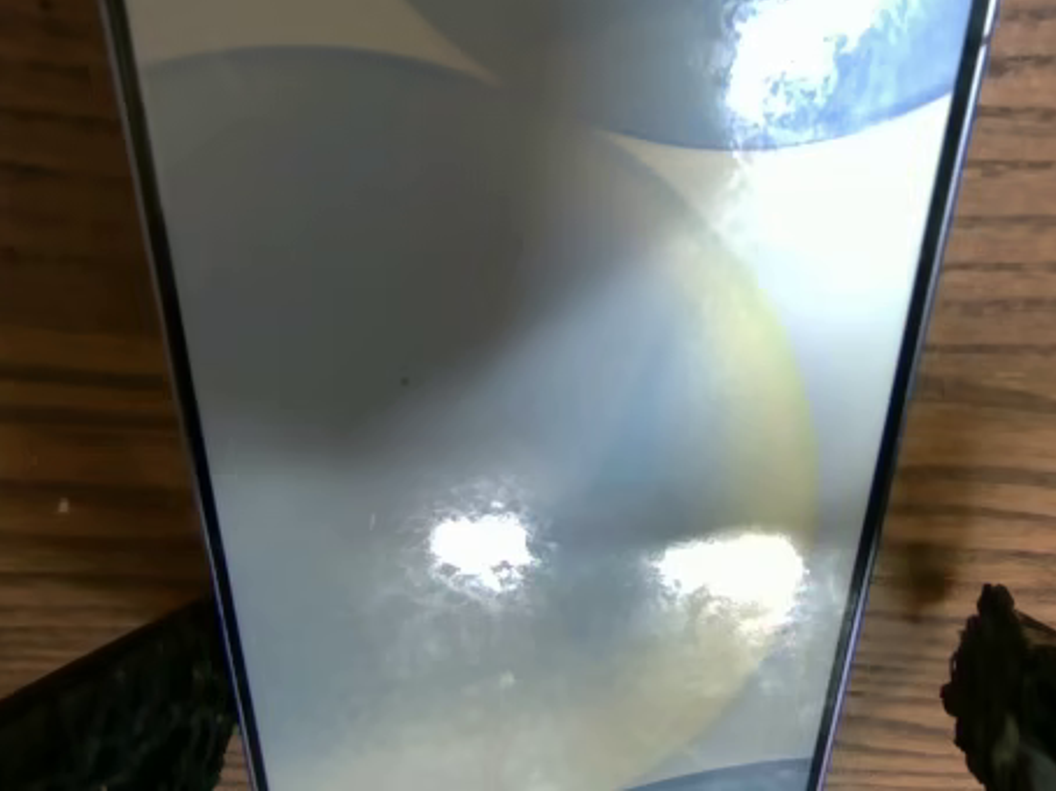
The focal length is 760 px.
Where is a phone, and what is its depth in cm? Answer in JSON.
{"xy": [550, 182], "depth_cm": 7.2}
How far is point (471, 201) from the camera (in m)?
0.073
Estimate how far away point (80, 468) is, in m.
0.087
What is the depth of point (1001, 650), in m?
0.091
